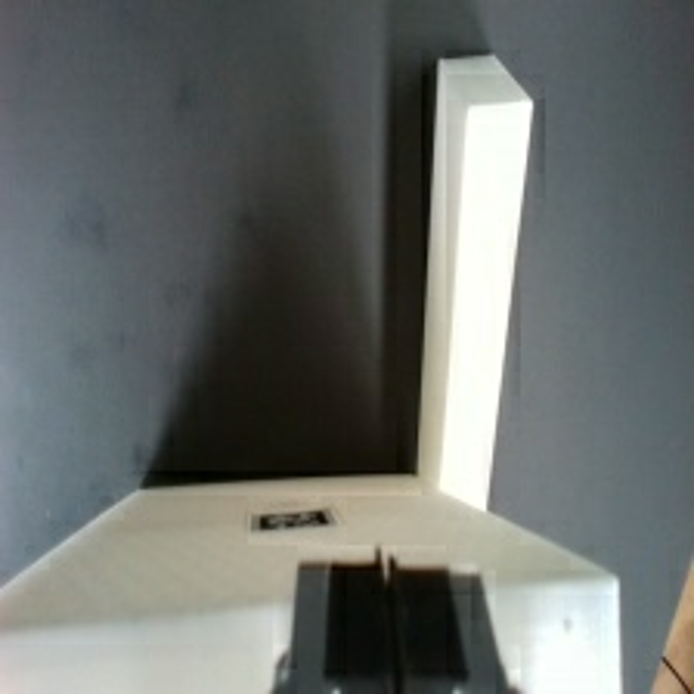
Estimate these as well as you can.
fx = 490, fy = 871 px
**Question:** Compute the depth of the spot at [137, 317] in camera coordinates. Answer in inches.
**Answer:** It's about 7.3 inches away.

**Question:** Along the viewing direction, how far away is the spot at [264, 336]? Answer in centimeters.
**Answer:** Close to 19.5 centimeters.

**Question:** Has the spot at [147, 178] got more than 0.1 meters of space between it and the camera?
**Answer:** yes

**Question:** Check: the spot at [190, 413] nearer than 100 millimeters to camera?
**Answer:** no

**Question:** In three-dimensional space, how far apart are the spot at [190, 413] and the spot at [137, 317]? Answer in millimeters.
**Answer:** Just about 31 millimeters.

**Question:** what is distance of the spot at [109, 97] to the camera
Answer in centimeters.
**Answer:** Maybe 15.9 centimeters.

